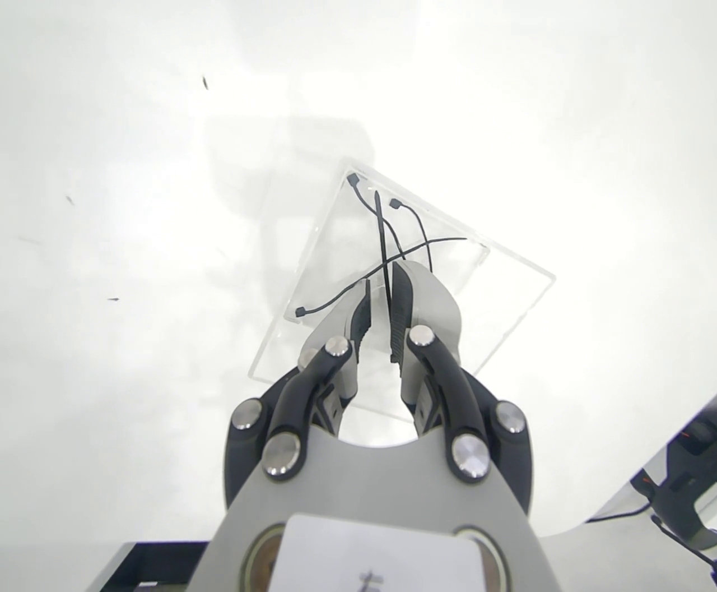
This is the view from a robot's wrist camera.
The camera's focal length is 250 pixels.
What's the distance to pixel (212, 486) from the camera position?
a: 0.042m
b: 0.089m
c: 0.020m
d: 0.189m
d
Estimate how far from the lens pixel (396, 192) is.
a: 0.056m
b: 0.522m
c: 0.118m
d: 0.248m
c
Range to pixel (624, 167)?
a: 0.255m
b: 0.125m
b
So how far away from us is pixel (392, 140) in this picture?
a: 0.074m
b: 0.109m
b
